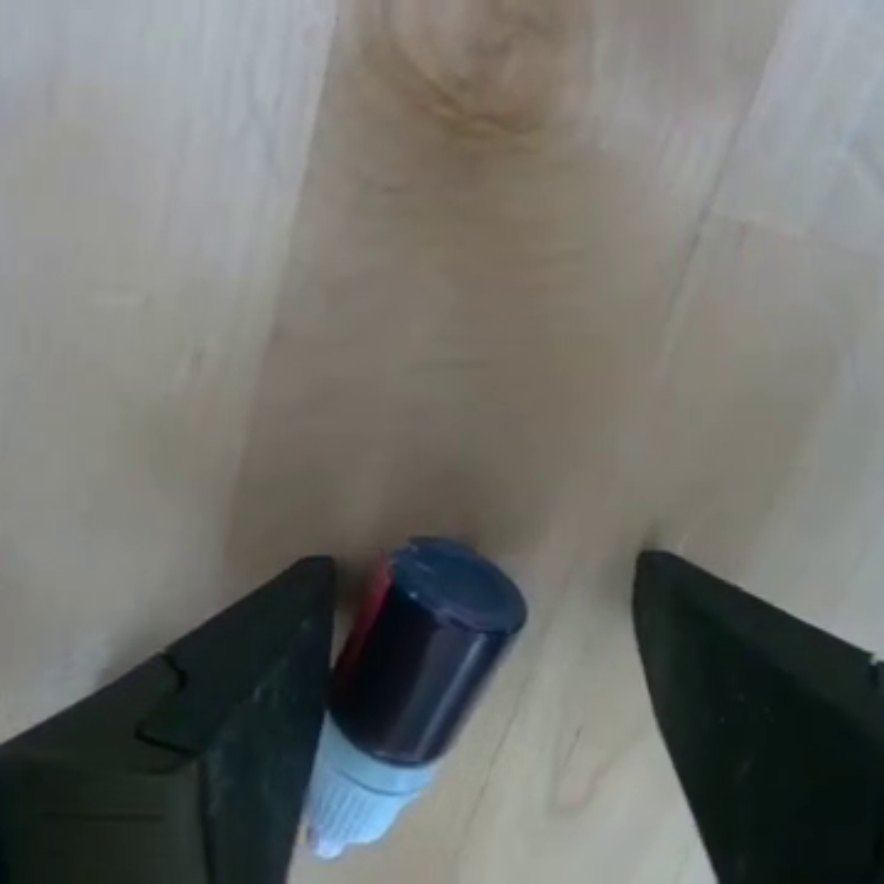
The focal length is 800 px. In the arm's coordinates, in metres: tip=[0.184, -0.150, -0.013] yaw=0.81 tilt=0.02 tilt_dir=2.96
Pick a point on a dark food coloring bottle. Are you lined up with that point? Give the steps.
Dark food coloring bottle: pixel (418, 664)
Where the gripper would land: (462, 589)
Offset right in the image: about -0.006 m
Offset up in the image: about -0.002 m
Image right, in the arm's axes = (cos(yaw), sin(yaw)) = (cos(0.81), sin(0.81)) = (0.689, 0.724)
Image up, in the arm's axes = (-sin(yaw), cos(yaw)) = (-0.724, 0.689)
Move = offset right * image right + offset up * image up = -0.006 * (0.689, 0.724) + (-0.002) * (-0.724, 0.689) = (-0.003, -0.006) m
New position = tip + move = (0.184, -0.150) + (-0.003, -0.006) = (0.181, -0.156) m
Length of the move = sqrt((-0.003)^2 + (-0.006)^2) = 0.007 m
Lined up (within 0.02 m)? 0.007 < 0.02, so yes
